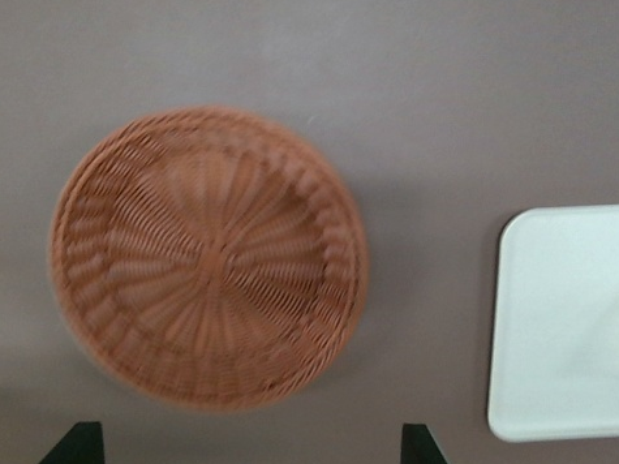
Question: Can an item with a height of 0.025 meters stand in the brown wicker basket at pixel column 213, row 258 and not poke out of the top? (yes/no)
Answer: yes

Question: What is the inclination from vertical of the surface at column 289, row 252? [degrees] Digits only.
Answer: 86

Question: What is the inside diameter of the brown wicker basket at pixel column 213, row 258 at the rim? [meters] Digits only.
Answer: 0.275

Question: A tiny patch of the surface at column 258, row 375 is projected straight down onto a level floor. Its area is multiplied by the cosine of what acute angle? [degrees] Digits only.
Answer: 52

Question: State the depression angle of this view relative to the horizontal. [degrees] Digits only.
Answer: 77

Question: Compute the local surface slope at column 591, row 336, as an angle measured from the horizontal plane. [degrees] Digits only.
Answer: 0

